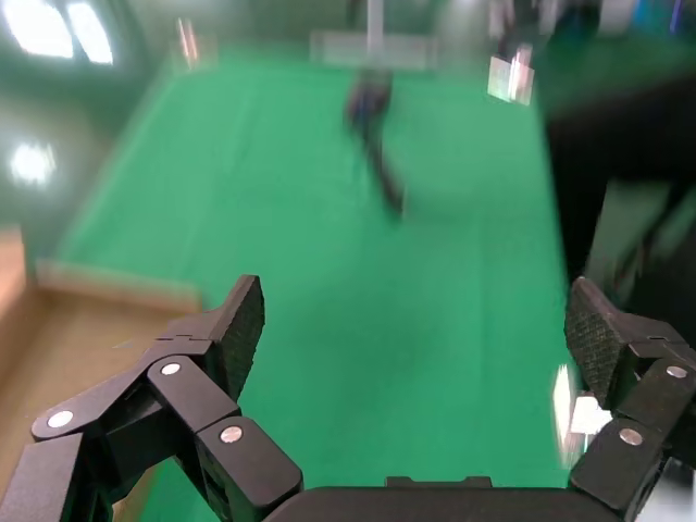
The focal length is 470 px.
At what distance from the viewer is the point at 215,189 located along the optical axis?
0.62 m

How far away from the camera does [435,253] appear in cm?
55.5

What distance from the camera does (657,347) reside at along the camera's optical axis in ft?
0.36

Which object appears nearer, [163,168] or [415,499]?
[415,499]

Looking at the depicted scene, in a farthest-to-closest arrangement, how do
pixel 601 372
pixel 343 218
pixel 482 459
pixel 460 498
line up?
pixel 343 218, pixel 482 459, pixel 601 372, pixel 460 498

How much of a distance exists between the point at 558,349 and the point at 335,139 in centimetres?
40.4

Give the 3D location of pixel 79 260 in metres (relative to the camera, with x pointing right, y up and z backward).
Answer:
(-0.299, 0.000, -0.554)

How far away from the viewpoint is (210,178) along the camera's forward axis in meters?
0.64

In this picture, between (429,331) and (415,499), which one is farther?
(429,331)

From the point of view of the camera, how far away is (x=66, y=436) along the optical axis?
3.52 inches

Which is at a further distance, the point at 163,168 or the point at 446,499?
the point at 163,168

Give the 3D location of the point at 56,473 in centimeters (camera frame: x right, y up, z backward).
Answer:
(-4.8, -3.5, -8.1)

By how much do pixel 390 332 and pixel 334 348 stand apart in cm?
6.2

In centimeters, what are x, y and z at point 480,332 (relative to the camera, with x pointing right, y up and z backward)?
(14.2, -7.6, -49.5)

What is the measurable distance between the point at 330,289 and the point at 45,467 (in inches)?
17.72

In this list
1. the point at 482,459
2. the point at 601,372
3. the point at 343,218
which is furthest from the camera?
the point at 343,218

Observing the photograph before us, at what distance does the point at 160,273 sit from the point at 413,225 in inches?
11.72

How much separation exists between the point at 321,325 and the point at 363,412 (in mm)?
103

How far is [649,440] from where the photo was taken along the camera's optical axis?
7.8 centimetres

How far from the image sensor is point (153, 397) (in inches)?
4.18

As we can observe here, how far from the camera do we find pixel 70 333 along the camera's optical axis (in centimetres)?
48.7

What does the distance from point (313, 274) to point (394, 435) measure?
0.20 m

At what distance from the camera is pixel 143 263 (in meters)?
0.55
